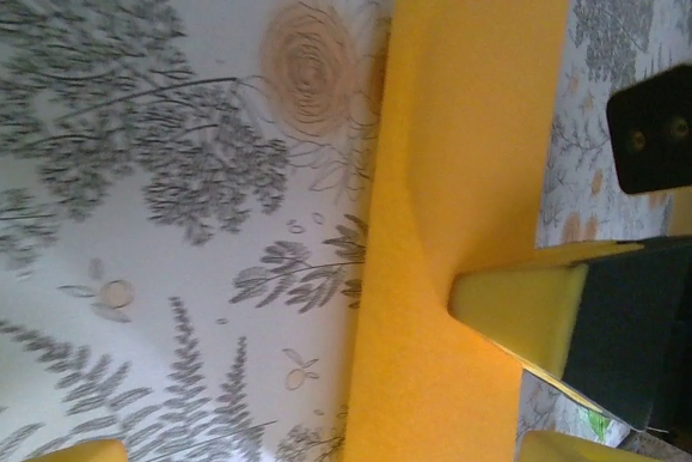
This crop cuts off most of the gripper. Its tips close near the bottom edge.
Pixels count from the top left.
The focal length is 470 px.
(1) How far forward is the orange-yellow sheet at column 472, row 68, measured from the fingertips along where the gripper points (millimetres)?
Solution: 92mm
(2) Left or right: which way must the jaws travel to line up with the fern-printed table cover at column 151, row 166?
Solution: left
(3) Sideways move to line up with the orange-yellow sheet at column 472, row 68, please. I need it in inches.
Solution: 1.9in to the right
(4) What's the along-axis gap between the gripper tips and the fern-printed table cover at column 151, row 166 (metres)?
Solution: 0.052m
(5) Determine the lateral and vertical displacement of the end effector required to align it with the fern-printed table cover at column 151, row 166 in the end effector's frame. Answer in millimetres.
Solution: 44mm to the left, then 48mm up
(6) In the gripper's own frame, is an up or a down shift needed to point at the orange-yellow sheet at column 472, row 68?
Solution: up
